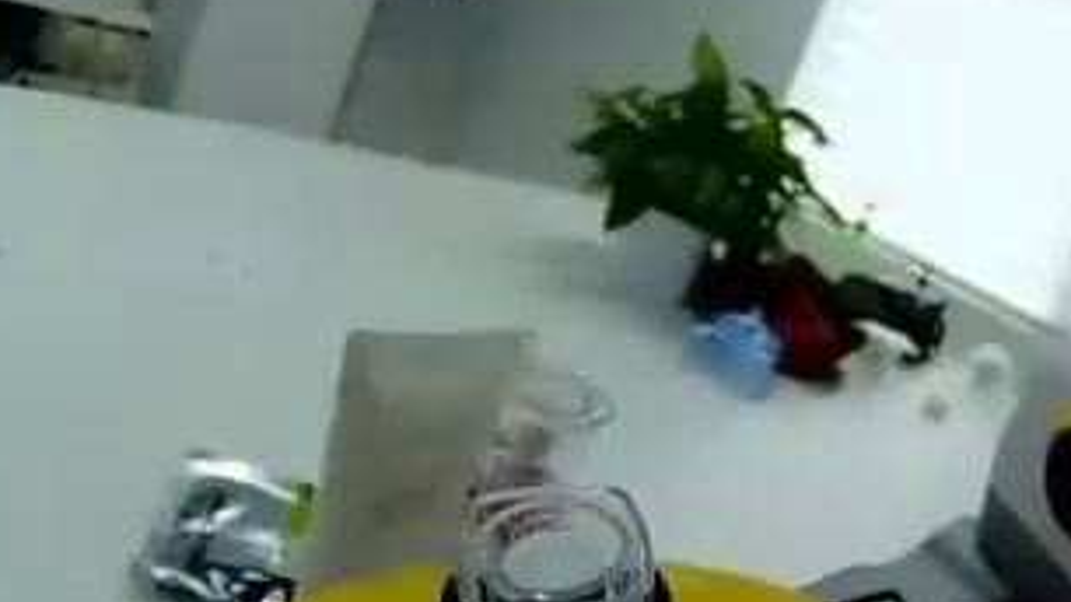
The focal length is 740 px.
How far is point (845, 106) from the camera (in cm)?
221.9
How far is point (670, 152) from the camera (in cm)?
100.6
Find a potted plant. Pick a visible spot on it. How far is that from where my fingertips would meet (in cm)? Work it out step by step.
Where the fingertips would meet: at (517, 541), depth ≈ 12.4 cm
Potted plant: at (694, 169), depth ≈ 92.1 cm
Forward = object depth - fingertip depth = 92.1 - 12.4 = 79.7 cm
Right of the fingertips ≈ 20.8 cm
Down from the fingertips ≈ -15.8 cm
Total distance = sqrt(forward^2 + right^2 + down^2) = sqrt(79.7^2 + 20.8^2 + (-15.8)^2) = 83.9 cm
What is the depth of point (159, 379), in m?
0.417
